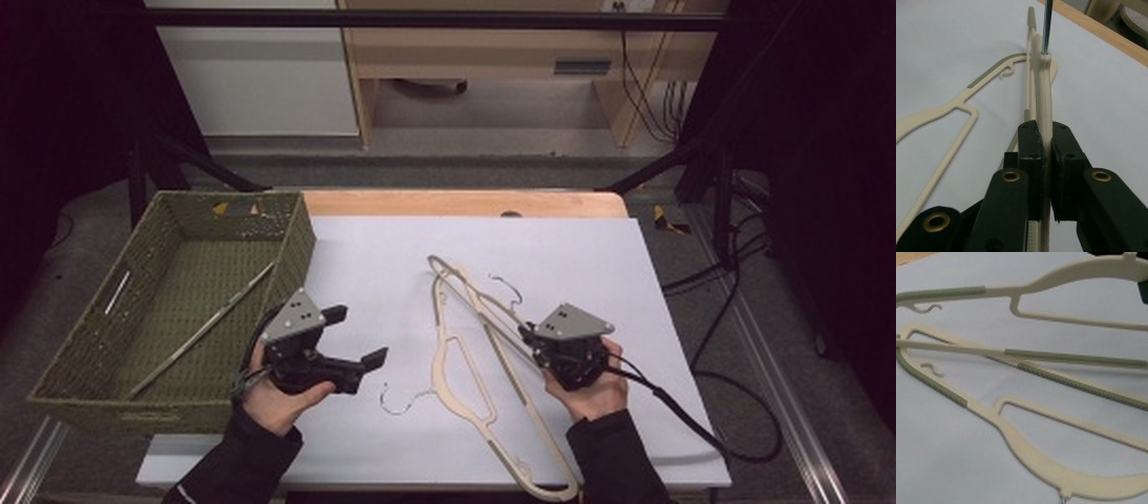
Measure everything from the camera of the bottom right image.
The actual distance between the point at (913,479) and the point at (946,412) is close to 0.068 m.
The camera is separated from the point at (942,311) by 0.391 m.
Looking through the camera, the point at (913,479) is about 0.235 m away.
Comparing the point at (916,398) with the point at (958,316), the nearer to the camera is the point at (916,398).
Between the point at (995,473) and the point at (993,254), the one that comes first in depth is the point at (995,473).
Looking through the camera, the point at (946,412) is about 0.284 m away.
